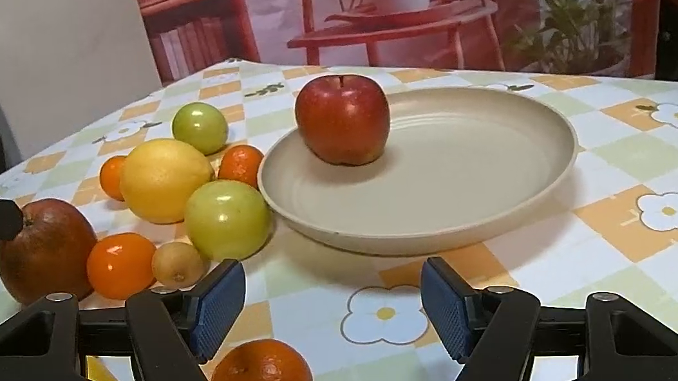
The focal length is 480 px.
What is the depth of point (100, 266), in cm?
23.3
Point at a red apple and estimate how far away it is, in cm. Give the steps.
Position in the image: (342, 112)
Edges: (296, 120), (389, 120)
Apparent span = 389 − 296 = 93 px
Real span ≈ 6.1 cm
Distance = focal length × real span / apparent span = 480 × 6.1 / 93 = 31.5 cm
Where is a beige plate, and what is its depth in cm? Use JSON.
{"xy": [467, 159], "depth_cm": 30.6}
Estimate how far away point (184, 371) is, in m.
0.065
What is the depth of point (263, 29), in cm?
93.8
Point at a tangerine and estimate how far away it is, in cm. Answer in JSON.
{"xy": [120, 272], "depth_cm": 23.2}
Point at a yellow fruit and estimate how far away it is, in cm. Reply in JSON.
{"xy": [163, 170], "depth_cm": 29.0}
